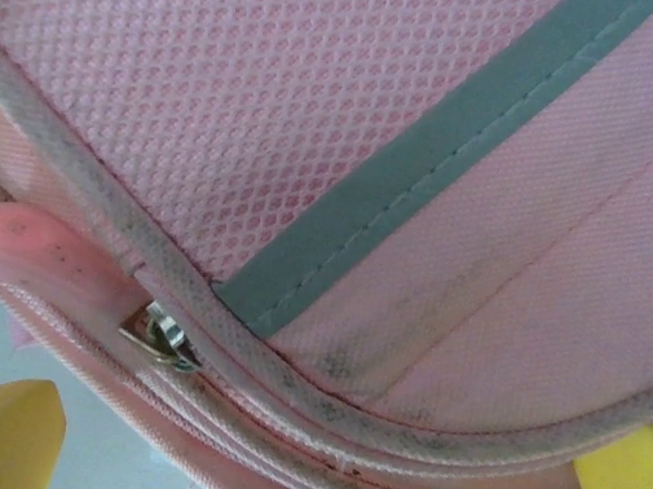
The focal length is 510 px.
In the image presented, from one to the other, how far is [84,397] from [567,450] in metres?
0.22

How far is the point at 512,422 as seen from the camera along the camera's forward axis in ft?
0.27

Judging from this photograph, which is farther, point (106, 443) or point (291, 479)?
point (106, 443)

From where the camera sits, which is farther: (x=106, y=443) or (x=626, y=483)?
(x=106, y=443)

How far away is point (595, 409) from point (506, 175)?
0.127ft

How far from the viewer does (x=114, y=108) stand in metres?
0.07

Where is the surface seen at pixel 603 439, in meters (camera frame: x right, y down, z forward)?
(0.042, 0.030, 0.079)

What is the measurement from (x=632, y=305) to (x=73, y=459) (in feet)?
0.80

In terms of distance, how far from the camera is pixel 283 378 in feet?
0.25

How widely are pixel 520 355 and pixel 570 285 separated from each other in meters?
0.01

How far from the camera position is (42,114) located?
0.223 feet

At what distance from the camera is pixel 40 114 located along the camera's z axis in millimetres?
68

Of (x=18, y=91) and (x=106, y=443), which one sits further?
(x=106, y=443)

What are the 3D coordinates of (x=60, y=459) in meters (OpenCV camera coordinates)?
(-0.125, 0.101, 0.234)

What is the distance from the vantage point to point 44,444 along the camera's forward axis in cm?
8.9

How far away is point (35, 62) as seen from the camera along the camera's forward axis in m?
0.07

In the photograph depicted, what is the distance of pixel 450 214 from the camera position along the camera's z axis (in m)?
0.08

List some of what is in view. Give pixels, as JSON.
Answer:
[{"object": "metal slider", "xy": [162, 336]}]
